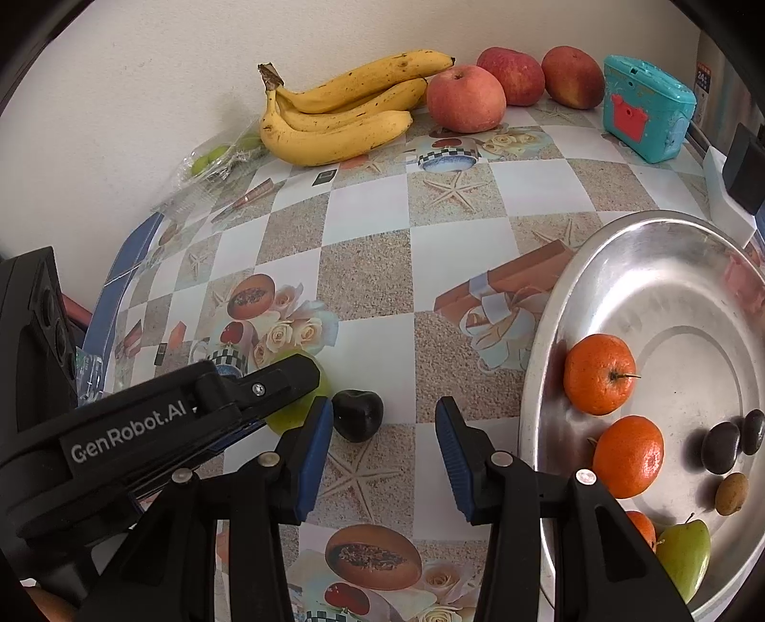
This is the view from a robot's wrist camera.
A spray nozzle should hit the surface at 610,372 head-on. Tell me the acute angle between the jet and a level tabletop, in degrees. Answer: About 82°
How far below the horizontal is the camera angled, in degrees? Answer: About 58°
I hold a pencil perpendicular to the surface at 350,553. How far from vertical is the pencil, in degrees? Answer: About 2°
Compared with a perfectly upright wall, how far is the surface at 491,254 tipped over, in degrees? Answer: About 90°
